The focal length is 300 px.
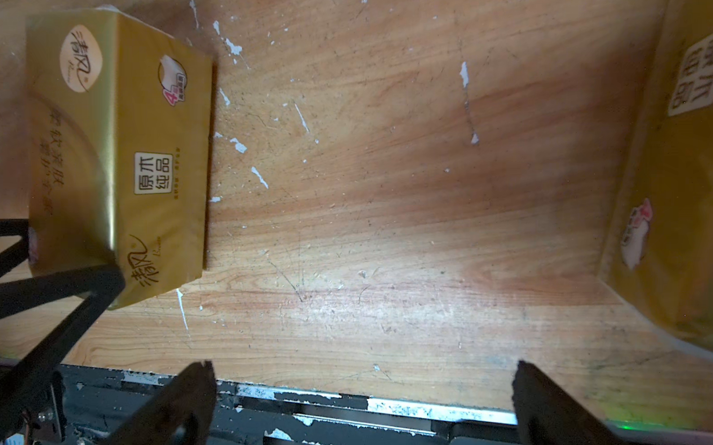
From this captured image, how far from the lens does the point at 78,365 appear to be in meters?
0.333

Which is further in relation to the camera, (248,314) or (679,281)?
(248,314)

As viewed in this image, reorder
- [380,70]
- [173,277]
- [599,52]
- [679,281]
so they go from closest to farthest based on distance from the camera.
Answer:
[679,281], [599,52], [380,70], [173,277]

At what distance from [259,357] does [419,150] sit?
0.188 metres

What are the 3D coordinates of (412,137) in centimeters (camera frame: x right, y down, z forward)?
(3.4, -4.8, 17.7)

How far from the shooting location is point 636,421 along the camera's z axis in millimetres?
150

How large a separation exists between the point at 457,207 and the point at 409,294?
5.9 cm

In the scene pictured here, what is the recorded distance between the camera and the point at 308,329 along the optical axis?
221 millimetres

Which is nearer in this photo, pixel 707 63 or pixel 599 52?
pixel 707 63

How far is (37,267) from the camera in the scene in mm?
200

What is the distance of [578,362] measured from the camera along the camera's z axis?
0.524ft

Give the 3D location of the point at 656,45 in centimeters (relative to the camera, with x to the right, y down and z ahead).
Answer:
(13.7, -7.5, 13.0)

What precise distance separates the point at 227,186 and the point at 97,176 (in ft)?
0.246

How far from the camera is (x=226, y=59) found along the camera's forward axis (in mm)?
219

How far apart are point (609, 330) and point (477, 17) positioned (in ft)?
0.553

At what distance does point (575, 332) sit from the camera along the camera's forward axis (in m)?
0.159

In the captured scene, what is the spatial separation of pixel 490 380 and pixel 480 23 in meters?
0.189

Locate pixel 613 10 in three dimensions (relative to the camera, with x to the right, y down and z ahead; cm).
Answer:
(12.3, -9.5, 13.6)

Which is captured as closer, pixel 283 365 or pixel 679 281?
pixel 679 281

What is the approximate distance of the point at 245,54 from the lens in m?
0.213

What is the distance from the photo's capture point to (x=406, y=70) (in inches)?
6.86

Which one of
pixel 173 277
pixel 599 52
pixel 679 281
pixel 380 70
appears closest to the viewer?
pixel 679 281

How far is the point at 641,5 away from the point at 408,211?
0.471ft
